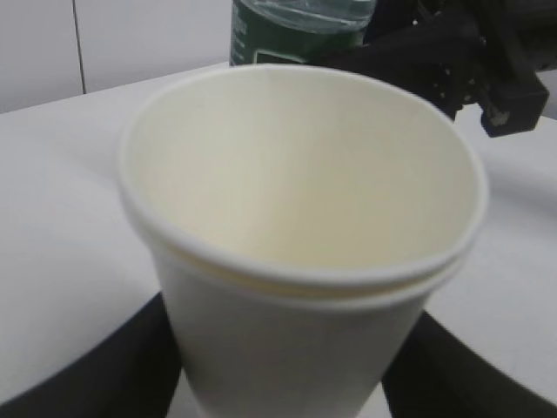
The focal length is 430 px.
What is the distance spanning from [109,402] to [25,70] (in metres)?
0.41

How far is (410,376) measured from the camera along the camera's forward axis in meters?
0.10

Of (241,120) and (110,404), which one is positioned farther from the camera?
(241,120)

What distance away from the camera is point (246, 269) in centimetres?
6.0

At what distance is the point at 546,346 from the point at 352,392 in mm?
170

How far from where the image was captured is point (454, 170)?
9.0 cm

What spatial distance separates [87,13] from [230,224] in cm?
38.3

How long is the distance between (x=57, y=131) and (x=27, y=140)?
25 mm

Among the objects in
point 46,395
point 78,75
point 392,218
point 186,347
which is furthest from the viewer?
point 78,75

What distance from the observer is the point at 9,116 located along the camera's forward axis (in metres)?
0.37

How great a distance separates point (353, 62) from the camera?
0.549 feet

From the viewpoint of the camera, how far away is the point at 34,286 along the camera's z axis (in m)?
0.21

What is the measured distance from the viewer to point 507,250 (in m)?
0.29

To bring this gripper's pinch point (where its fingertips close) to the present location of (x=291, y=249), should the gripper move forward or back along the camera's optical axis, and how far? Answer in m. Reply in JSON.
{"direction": "forward", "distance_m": 0.026}

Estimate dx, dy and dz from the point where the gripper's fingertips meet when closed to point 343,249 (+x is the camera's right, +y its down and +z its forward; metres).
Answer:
(0.018, -0.018, 0.016)

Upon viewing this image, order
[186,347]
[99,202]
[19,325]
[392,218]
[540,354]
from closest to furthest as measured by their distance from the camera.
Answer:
[186,347] < [392,218] < [19,325] < [540,354] < [99,202]

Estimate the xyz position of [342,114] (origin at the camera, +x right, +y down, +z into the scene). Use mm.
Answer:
(18, -22, 119)

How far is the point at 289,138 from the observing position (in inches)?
4.96

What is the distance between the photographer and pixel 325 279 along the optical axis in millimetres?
60

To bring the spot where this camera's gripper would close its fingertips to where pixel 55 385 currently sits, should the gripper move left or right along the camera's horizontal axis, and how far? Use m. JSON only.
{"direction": "left", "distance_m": 0.040}

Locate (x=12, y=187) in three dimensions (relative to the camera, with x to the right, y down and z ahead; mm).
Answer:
(-171, -5, 277)

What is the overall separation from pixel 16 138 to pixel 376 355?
345mm

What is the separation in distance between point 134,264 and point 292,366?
171mm

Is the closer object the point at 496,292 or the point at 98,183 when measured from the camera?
the point at 496,292

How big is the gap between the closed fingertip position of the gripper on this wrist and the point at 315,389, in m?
0.03

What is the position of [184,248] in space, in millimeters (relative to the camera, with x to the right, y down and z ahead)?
(-14, 8, 63)

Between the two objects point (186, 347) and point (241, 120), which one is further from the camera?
point (241, 120)
